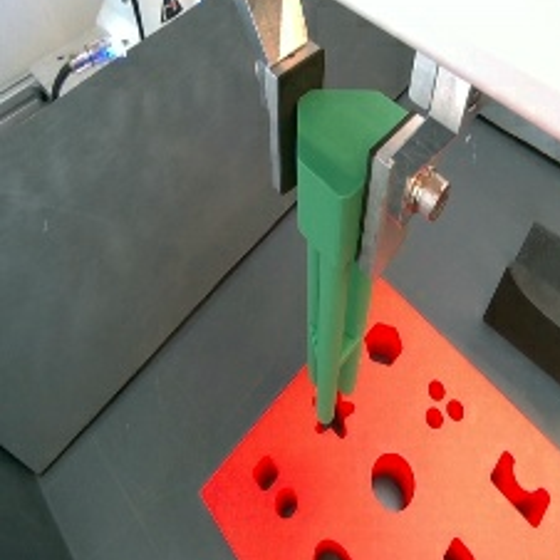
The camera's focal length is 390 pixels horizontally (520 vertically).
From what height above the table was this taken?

about 37.7 cm

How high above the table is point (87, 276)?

about 11.3 cm

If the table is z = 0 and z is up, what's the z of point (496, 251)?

about 0.0 cm

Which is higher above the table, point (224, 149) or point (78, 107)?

point (78, 107)

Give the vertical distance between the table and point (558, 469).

about 4.8 cm

